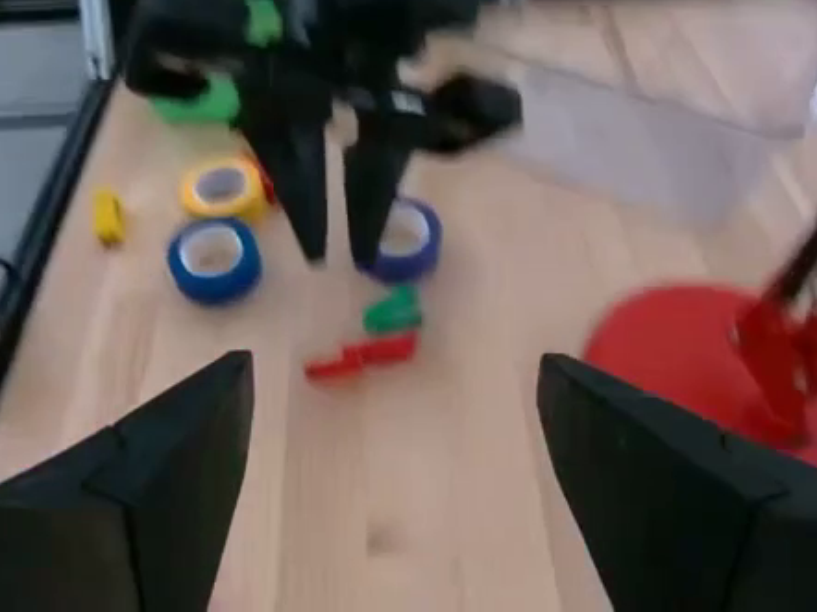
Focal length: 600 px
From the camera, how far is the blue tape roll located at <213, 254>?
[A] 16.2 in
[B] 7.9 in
A
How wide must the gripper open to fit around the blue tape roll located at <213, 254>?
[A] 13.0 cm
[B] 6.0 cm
B
